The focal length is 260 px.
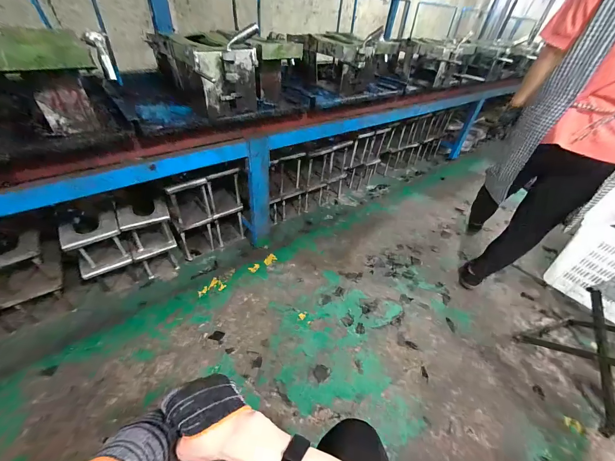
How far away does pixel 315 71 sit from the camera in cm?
118.5

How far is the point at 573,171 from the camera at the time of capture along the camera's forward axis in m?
0.935

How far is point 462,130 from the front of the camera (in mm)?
2368

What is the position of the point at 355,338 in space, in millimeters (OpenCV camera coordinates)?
(182, 409, 983)

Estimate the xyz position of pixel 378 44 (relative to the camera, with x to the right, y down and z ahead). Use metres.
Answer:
(0.339, -0.890, 1.243)

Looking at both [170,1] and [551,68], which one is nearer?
[551,68]

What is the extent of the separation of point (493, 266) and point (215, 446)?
134.9 centimetres

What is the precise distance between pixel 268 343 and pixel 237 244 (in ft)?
1.804

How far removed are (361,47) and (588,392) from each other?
1.534m

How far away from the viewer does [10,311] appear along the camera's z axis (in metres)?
0.813

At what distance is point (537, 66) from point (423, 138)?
1.298 m

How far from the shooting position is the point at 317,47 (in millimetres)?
1121

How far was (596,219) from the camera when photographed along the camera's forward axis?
126.8 cm

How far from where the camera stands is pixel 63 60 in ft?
1.752

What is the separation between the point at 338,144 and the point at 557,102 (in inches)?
33.85

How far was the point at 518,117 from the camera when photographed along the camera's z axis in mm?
994

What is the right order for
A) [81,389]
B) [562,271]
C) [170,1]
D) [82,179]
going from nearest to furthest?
[82,179], [81,389], [562,271], [170,1]

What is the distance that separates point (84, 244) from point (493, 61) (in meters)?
2.494

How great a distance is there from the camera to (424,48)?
1394 millimetres

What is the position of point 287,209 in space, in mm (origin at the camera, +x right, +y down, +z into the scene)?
(-116, -118, 1484)

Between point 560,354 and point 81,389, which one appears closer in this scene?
point 81,389

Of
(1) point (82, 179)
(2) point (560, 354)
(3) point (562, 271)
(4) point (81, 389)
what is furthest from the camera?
(3) point (562, 271)

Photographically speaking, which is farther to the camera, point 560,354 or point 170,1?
point 170,1
